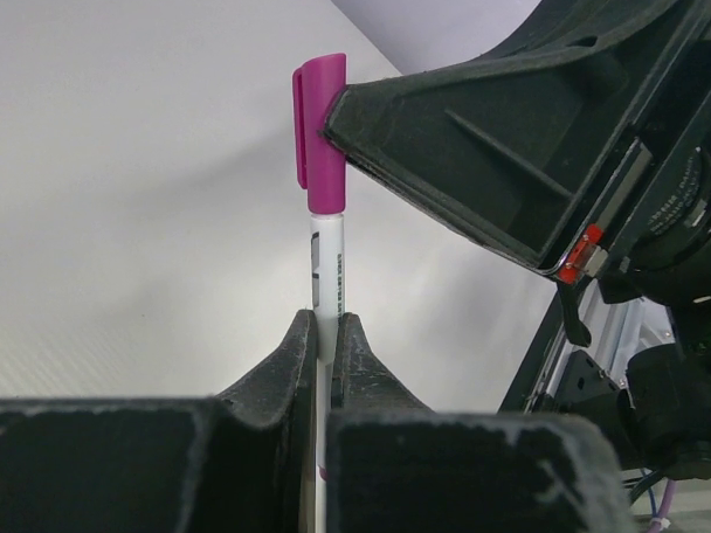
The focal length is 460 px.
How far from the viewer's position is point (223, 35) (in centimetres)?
45.7

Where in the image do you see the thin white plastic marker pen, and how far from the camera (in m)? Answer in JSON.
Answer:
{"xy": [330, 263], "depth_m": 0.130}

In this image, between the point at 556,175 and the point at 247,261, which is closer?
the point at 556,175

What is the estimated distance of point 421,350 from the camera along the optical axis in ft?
1.270

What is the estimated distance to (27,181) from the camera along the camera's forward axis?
0.950 ft

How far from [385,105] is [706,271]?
16.8cm

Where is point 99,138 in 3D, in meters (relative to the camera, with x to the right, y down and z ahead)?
(-0.187, -0.094, 0.331)

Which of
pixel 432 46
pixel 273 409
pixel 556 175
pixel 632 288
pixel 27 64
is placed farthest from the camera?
pixel 432 46

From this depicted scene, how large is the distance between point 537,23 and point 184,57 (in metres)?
0.351

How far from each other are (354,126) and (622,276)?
0.170 metres

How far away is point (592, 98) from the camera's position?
0.467 ft

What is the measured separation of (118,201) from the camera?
0.314 metres

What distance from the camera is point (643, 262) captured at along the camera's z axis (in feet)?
0.629

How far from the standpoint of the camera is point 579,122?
0.471 ft

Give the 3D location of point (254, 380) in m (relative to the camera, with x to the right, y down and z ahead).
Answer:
(-0.020, 0.023, 0.091)

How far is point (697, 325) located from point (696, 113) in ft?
0.435

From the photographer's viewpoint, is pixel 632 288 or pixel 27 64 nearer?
pixel 632 288

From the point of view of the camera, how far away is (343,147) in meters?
0.121
